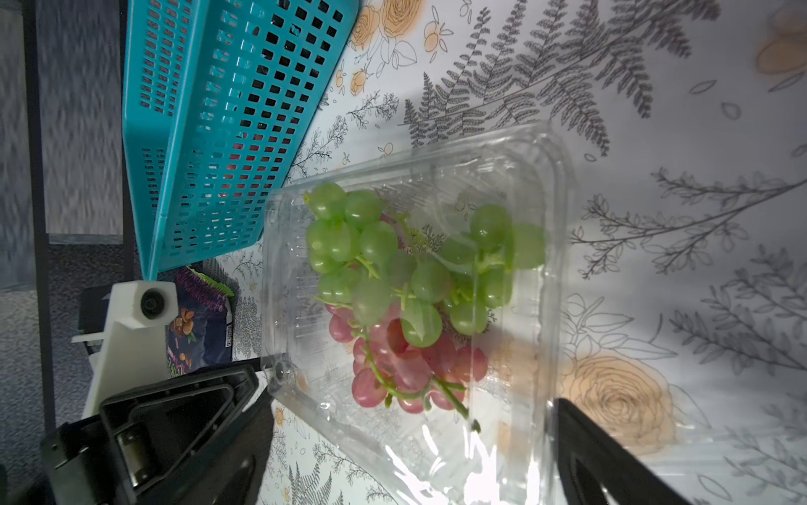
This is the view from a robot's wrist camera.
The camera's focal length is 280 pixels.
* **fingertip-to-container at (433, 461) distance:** 0.124 m.
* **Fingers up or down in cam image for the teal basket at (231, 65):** Up.
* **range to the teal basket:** 0.189 m.
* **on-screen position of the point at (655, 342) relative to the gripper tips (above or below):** Above.
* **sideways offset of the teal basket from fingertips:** 0.120 m to the left.
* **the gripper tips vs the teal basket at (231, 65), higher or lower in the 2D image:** Lower.
